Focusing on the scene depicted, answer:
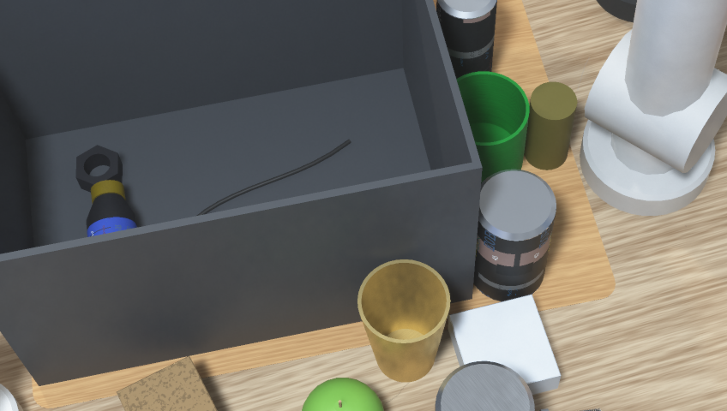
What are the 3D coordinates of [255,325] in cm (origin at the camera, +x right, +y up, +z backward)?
(-9.0, -10.1, -106.7)

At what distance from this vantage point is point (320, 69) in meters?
1.206

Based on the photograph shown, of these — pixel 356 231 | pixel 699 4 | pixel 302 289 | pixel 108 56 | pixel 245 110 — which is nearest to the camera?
pixel 699 4

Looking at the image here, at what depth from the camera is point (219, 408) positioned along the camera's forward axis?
1067 millimetres

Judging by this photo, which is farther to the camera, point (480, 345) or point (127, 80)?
point (127, 80)

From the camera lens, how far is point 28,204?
1.163 meters

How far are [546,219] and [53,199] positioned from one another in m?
0.463

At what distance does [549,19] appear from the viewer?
1257mm

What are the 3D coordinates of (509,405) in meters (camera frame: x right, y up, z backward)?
(0.109, -0.149, -0.943)

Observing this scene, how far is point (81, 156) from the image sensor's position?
1.171m

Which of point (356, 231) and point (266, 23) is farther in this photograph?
point (266, 23)

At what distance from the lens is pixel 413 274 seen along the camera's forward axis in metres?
1.020

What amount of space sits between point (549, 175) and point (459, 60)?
13.4 cm

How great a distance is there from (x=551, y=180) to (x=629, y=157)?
0.081m

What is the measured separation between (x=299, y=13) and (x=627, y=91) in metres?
0.297

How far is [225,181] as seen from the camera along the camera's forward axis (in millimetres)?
1174

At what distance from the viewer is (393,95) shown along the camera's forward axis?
3.986 feet

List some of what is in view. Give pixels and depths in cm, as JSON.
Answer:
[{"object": "can", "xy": [513, 234], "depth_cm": 100.1}]
